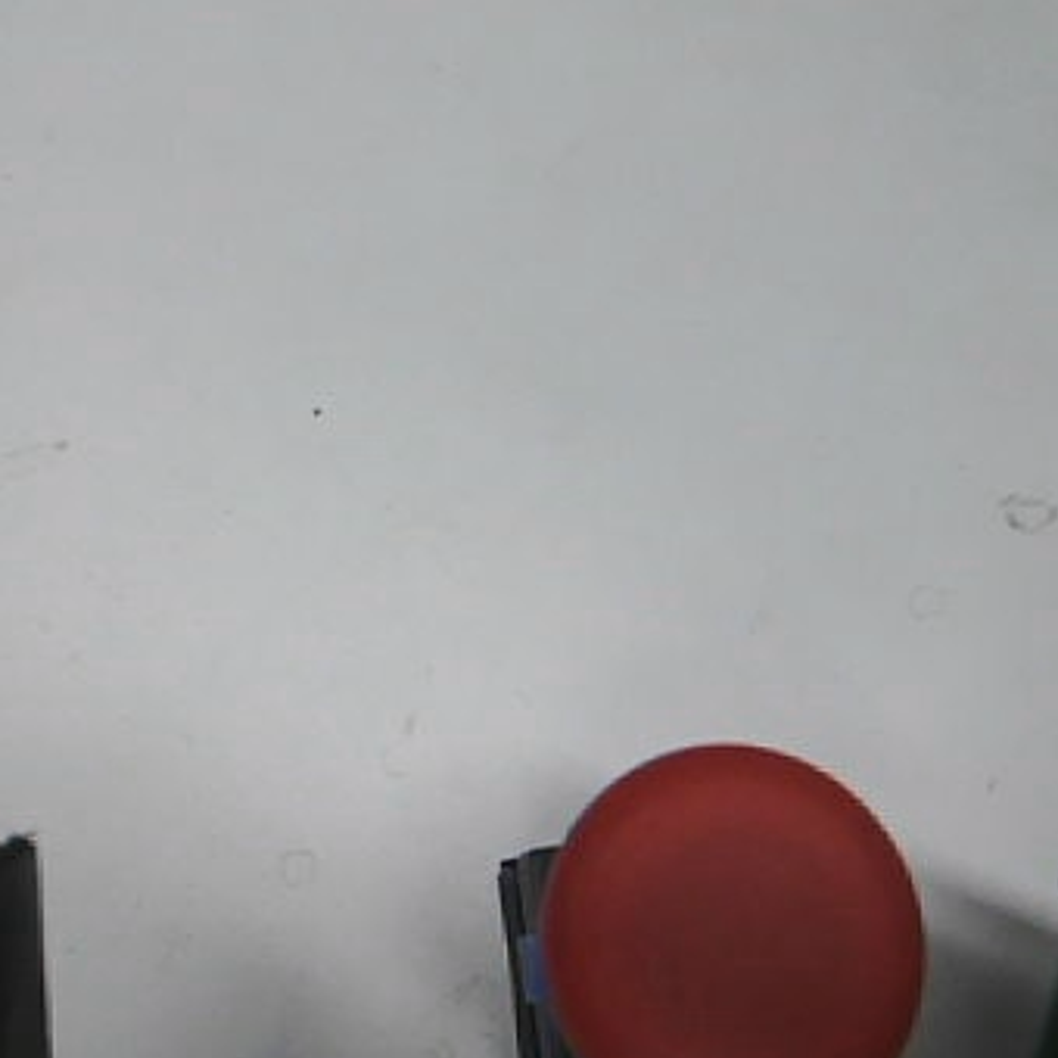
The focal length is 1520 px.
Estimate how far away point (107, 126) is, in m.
0.252
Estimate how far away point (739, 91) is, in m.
0.269
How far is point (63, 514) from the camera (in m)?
0.232
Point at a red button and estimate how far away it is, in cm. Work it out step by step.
Pixel: (732, 922)
Edges: (546, 944), (922, 944)
Apparent size = 922 - 546 = 376 px
Real size ≈ 3.8 cm
Depth = focal length * real size / apparent size = 1520 * 3.8 / 376 = 15.4 cm
